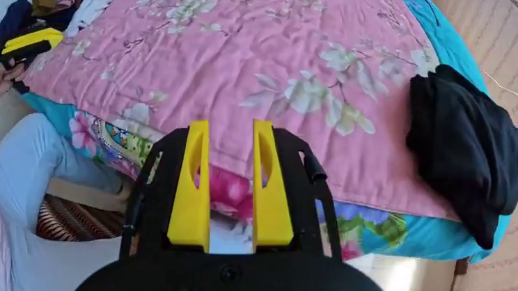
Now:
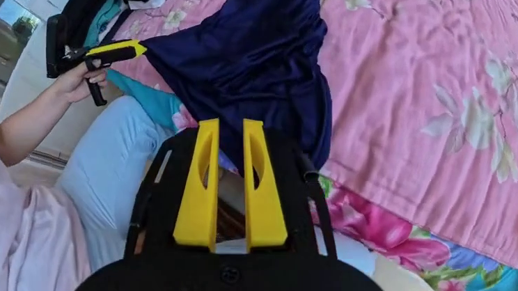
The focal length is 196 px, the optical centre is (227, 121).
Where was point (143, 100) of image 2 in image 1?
[51, 115]
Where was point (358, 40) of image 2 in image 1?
[200, 53]
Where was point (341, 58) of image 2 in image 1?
[185, 67]
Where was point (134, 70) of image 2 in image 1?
[44, 89]
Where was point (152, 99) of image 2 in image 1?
[58, 114]
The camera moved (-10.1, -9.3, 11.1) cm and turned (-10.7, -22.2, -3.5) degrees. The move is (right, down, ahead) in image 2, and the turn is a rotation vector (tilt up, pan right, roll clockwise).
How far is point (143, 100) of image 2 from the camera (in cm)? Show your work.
In image 1: (51, 115)
Lens distortion: too large to triangulate
Estimated depth ≈ 55.0 cm
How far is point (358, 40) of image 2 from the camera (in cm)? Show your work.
In image 1: (200, 53)
Lens distortion: too large to triangulate
Estimated depth ≈ 25.6 cm
